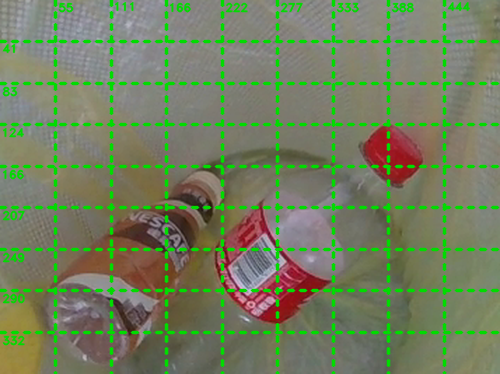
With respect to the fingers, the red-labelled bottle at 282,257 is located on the left.
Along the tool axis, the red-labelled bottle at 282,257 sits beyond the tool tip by 16.2 cm.
